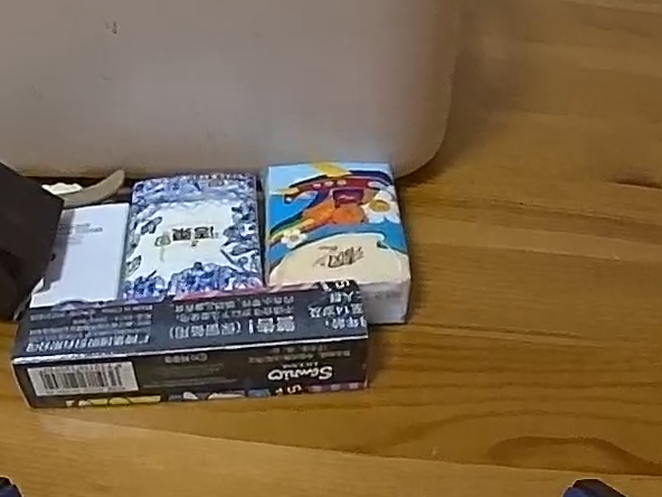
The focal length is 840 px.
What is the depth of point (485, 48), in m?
0.420
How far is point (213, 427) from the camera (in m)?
0.257
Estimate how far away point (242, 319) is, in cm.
25.8
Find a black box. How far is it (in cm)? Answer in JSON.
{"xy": [255, 344], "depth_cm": 25.2}
